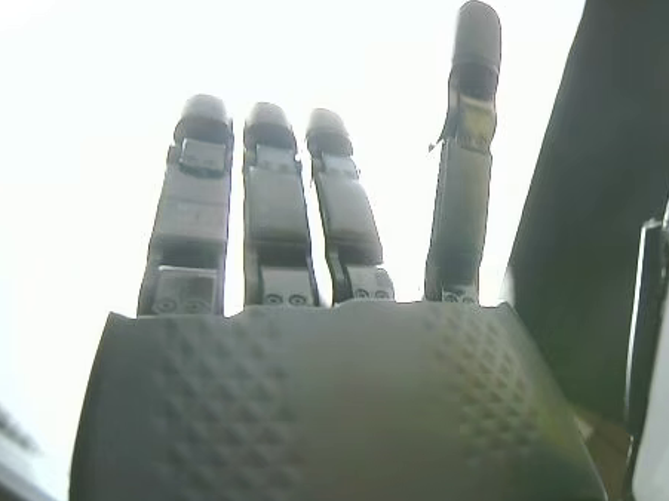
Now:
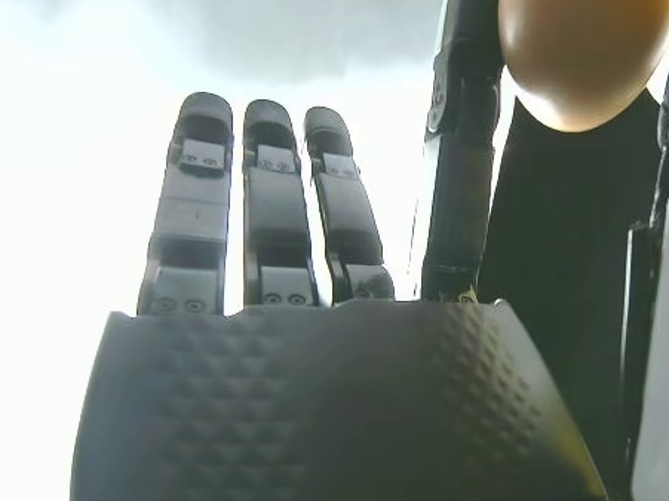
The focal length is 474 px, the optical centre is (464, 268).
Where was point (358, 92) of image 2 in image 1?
out of view
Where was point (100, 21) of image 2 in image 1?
out of view
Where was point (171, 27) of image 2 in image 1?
out of view
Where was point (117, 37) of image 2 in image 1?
out of view
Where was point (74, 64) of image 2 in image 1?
out of view
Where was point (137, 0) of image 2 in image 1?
out of view
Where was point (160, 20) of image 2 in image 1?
out of view
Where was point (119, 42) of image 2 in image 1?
out of view
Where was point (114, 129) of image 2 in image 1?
out of view
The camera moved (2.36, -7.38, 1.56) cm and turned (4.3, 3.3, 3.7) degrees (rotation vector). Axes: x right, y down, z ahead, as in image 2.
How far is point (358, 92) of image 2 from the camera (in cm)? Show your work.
Same point in image 1: out of view, so can't triangulate
Depth by eye ≈ 35.3 cm
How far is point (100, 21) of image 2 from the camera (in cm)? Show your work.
Same point in image 1: out of view, so can't triangulate
Depth by eye ≈ 23.7 cm
